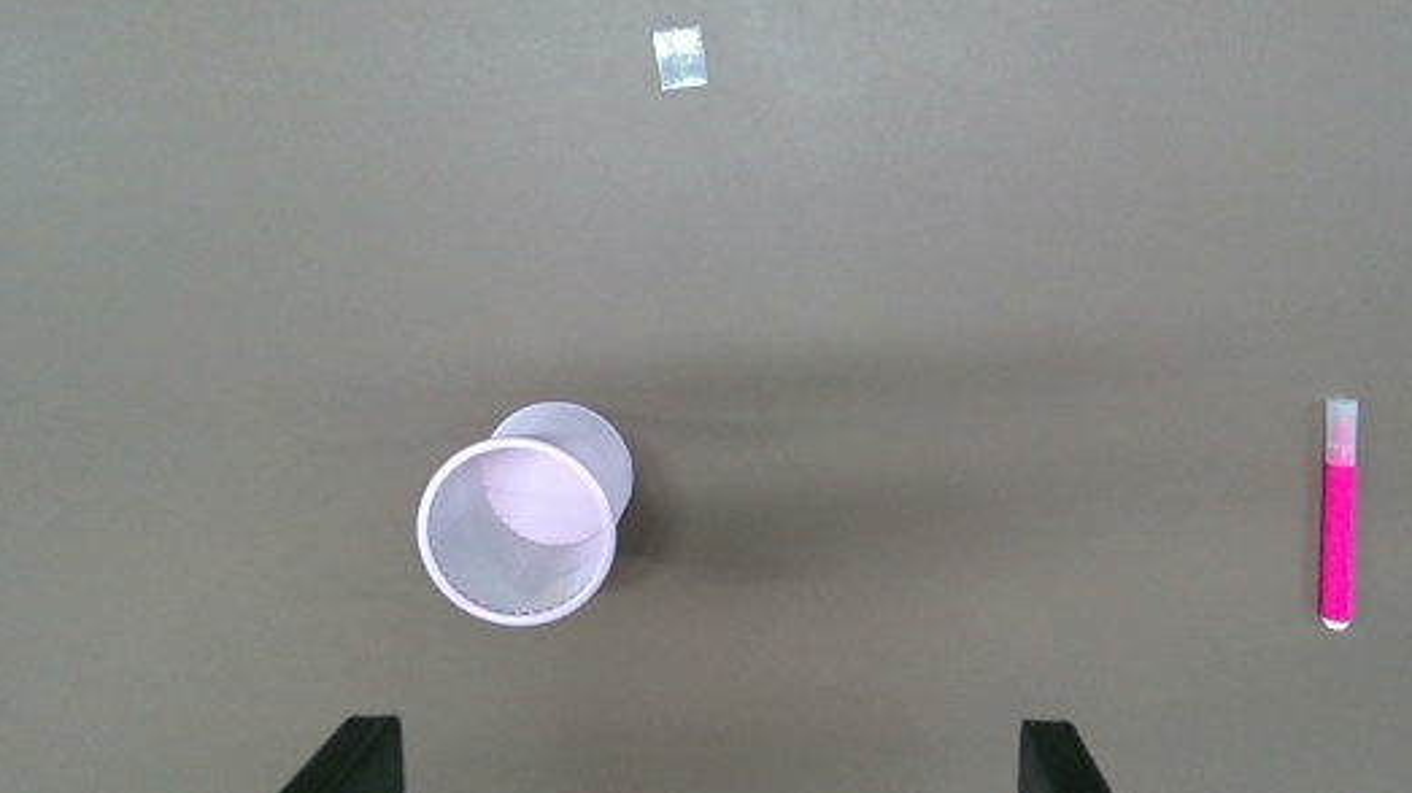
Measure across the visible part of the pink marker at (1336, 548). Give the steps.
Real size ≈ 13.2 cm
Opposite edges: (1335, 629), (1340, 400)
Size in the image = √((1340 - 1335)² + (629 - 400)²) = 229 px
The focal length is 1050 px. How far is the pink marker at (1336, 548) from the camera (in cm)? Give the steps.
Distance from the camera = focal length · real size / size in the image = 1050 · 13.2 / 229 = 60.5 cm
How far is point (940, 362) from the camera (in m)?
0.564
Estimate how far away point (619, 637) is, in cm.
59.0
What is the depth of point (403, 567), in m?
0.581
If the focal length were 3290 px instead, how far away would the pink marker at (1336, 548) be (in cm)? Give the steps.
Distance from the camera = focal length · real size / size in the image = 3290 · 13.2 / 229 = 189.6 cm
